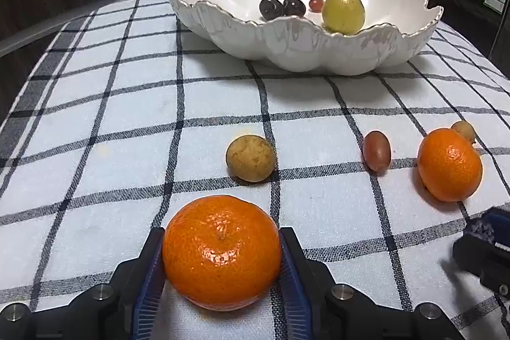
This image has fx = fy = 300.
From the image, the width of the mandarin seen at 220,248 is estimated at 42 mm.
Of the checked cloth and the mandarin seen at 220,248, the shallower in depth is the mandarin.
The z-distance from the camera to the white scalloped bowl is 197 mm.
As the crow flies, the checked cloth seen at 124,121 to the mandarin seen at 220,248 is 145 mm.
